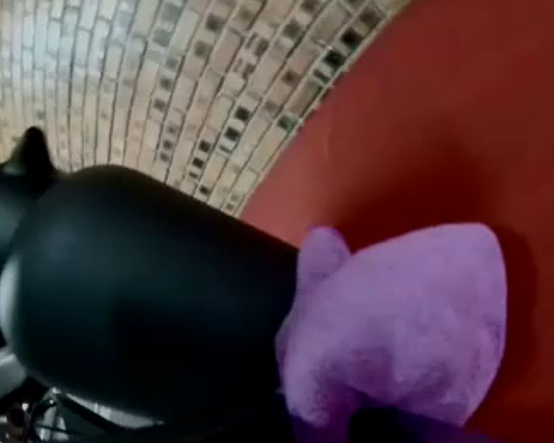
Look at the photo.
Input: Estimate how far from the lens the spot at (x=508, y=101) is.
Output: Roughly 10.4 cm
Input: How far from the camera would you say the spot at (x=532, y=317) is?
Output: Roughly 5.9 cm
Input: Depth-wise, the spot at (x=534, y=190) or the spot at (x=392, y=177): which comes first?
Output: The spot at (x=534, y=190)
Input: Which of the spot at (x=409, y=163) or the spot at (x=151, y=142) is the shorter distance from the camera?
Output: The spot at (x=409, y=163)
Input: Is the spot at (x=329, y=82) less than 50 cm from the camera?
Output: No
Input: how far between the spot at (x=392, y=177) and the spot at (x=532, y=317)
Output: Roughly 13.4 cm
